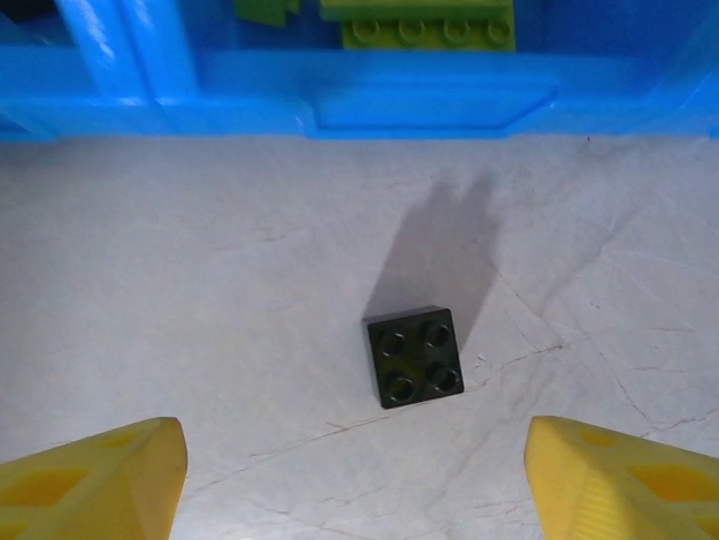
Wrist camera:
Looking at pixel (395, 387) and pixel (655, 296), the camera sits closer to pixel (395, 387).
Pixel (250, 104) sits thirteen centimetres from the camera.
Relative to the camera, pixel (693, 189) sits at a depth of twenty centimetres.
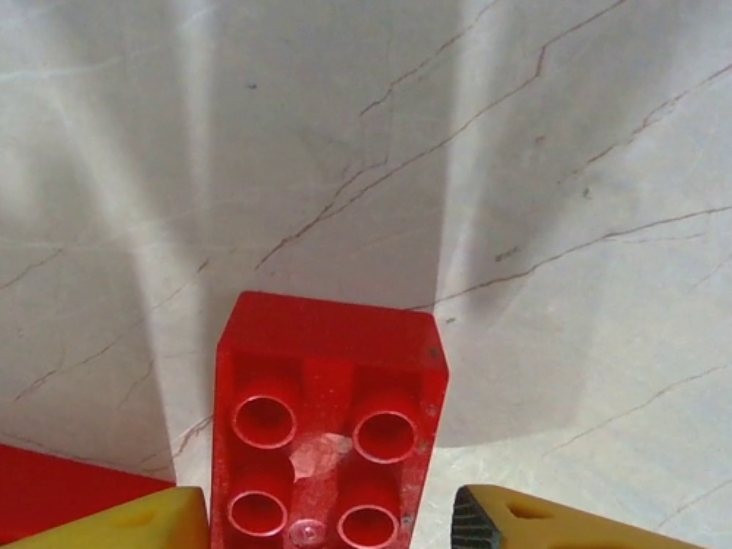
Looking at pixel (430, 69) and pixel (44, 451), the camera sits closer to pixel (430, 69).
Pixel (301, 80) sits eight centimetres from the camera.
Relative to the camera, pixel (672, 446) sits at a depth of eleven centimetres.
